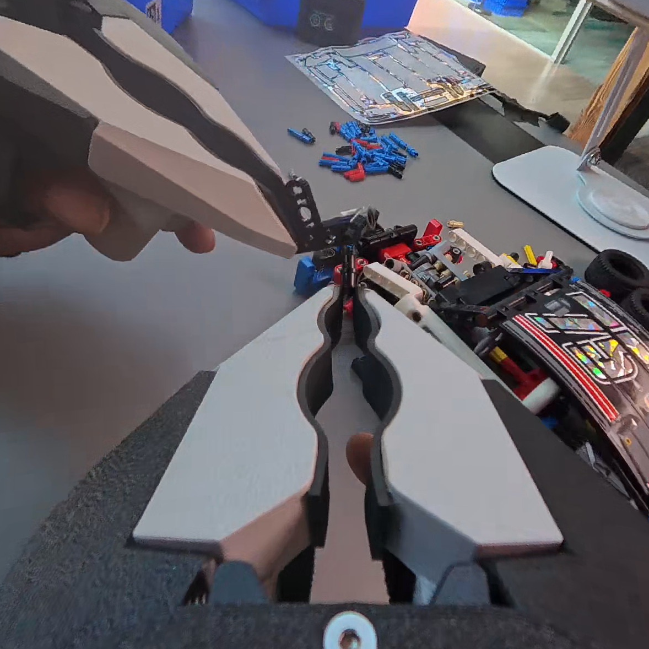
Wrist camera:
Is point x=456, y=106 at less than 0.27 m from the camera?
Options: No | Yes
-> No
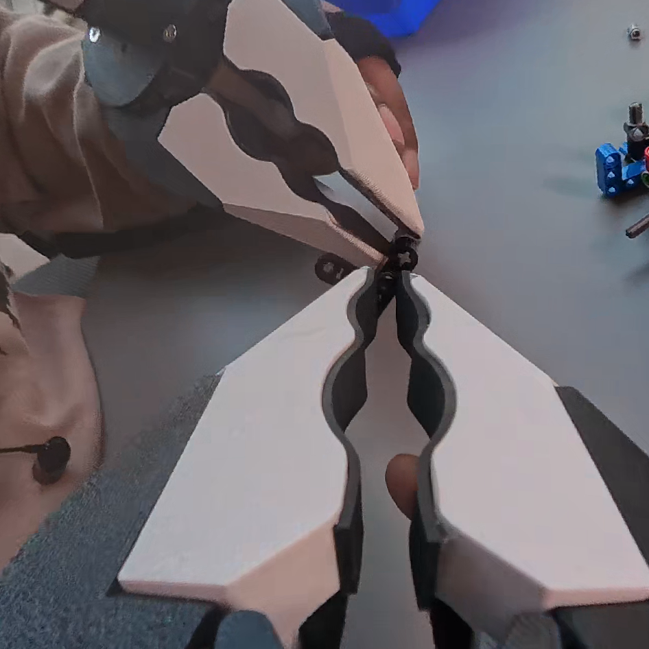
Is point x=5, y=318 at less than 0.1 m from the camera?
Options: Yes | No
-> No
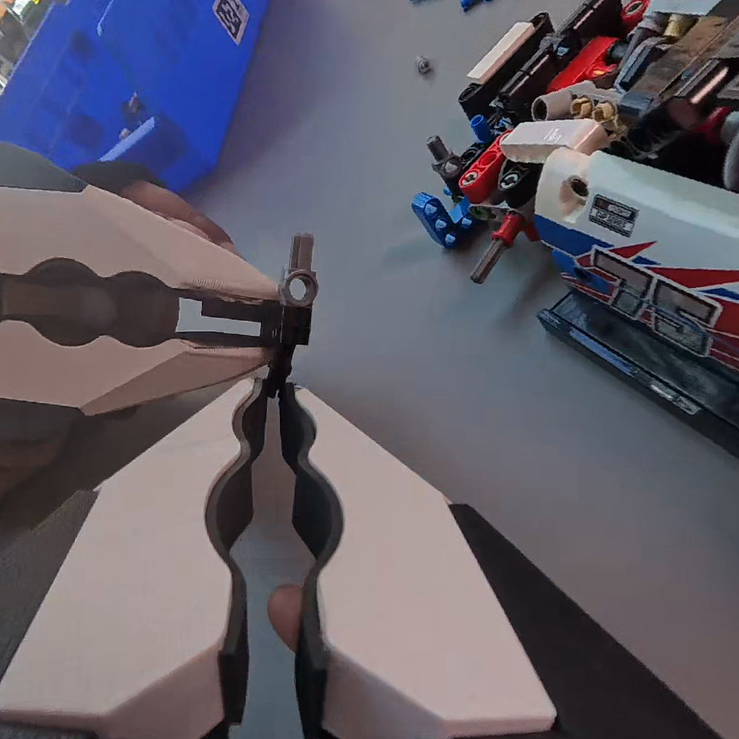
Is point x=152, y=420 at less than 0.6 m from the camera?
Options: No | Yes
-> Yes
